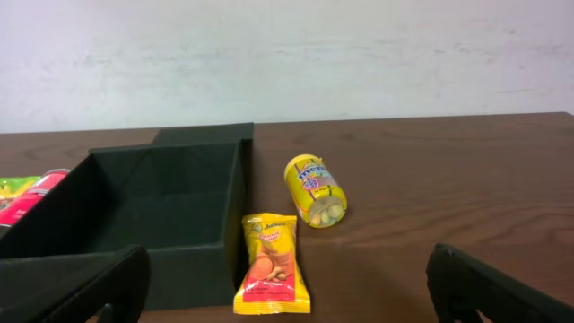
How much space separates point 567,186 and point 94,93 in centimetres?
82.4

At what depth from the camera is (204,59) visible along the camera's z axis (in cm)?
56.1

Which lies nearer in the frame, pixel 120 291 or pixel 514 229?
pixel 120 291

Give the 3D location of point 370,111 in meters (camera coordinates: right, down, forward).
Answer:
(0.179, -0.100, 0.601)

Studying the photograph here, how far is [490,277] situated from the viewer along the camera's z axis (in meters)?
0.069

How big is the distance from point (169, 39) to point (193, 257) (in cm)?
46.4

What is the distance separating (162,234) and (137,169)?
0.098m

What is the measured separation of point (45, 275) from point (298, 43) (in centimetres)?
48.8

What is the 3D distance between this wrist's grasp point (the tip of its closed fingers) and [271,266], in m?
0.179

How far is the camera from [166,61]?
56.5 cm

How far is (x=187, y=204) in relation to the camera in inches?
15.34

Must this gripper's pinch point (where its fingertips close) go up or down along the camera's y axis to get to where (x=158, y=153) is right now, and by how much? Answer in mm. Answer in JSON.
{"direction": "up", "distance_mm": 43}

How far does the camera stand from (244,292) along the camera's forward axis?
250 mm

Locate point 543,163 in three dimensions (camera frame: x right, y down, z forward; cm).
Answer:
(38.9, 0.5, 43.2)

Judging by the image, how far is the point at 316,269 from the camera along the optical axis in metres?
0.292

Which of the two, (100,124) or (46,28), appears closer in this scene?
(46,28)

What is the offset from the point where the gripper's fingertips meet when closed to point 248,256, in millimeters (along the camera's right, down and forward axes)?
(-36, 64, 204)

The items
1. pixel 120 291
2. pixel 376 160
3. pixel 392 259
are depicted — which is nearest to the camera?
pixel 120 291

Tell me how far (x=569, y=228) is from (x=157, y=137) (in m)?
0.640

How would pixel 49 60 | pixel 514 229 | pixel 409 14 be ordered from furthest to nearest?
1. pixel 49 60
2. pixel 409 14
3. pixel 514 229

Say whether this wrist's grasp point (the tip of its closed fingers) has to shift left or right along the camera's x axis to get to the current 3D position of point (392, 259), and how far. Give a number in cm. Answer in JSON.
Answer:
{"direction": "right", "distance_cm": 11.1}

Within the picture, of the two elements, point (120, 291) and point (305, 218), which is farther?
point (305, 218)

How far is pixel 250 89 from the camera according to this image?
0.587 metres

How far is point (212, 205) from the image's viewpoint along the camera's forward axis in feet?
1.263

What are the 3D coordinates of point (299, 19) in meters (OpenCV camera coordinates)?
(0.026, -0.252, 0.518)

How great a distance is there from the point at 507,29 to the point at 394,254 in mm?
481

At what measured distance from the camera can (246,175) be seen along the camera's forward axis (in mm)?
448
